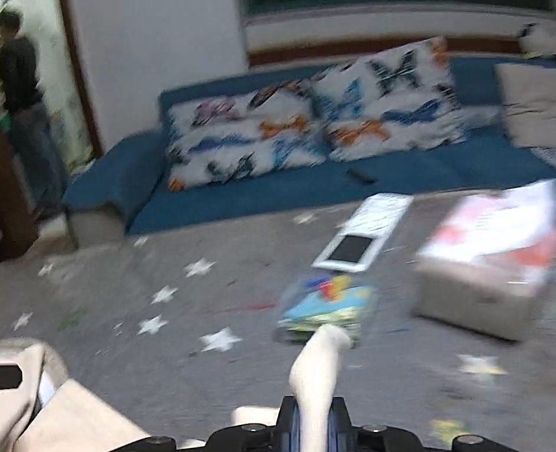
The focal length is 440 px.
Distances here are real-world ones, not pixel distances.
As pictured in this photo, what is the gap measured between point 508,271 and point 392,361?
10.0 cm

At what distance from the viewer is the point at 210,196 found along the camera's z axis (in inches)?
59.86

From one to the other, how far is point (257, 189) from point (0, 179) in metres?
1.758

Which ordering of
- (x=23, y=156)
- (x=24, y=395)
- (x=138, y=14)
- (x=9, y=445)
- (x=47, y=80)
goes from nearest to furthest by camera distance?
(x=9, y=445) → (x=24, y=395) → (x=138, y=14) → (x=23, y=156) → (x=47, y=80)

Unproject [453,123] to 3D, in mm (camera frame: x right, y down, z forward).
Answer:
(742, -465, 1757)

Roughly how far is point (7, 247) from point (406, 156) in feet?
7.478

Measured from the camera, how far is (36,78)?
2630mm

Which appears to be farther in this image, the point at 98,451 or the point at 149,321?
the point at 149,321

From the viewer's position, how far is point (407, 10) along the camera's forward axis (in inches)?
87.47

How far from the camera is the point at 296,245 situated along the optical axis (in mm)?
446

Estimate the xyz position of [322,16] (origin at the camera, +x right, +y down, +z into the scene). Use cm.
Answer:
(22.2, -118.5, 225.0)

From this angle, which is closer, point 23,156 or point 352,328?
point 352,328

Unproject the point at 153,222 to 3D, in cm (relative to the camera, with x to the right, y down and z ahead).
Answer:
(-40.2, -1.9, 138.6)

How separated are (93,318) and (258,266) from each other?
0.169m

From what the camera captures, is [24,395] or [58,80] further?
[58,80]

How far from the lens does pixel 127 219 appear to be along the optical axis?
1.357 meters

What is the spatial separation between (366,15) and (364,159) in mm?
1118

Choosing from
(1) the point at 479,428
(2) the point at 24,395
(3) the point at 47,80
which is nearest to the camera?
(1) the point at 479,428

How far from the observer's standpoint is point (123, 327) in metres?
0.367

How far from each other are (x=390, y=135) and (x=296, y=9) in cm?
122.8

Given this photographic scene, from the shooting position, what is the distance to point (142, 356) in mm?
326

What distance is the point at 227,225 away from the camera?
52.0cm

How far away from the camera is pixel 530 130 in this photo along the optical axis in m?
1.702
